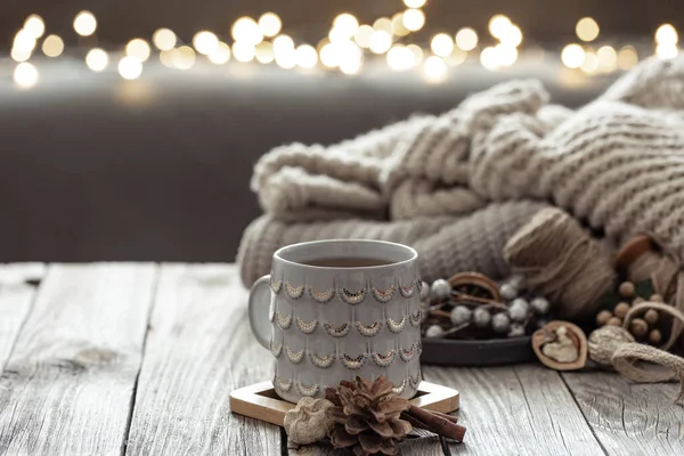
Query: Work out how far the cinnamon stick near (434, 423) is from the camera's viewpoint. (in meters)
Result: 0.840 m
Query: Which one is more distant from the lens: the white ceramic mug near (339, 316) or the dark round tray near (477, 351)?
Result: The dark round tray
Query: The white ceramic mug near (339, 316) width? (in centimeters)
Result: 9.9 cm
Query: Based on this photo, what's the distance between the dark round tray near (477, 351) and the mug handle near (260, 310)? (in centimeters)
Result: 15.4 cm
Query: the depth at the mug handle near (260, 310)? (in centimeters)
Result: 93.1 cm
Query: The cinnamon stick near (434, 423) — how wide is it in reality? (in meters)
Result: 0.011 m
